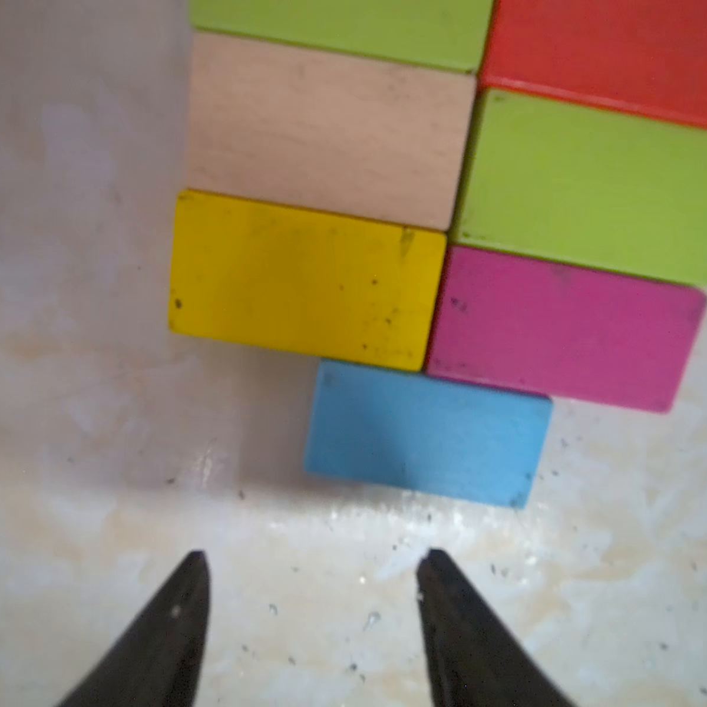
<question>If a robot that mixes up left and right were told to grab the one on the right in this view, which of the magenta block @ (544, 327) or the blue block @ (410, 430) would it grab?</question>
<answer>the blue block</answer>
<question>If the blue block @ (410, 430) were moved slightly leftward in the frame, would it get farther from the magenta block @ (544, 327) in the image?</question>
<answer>yes</answer>
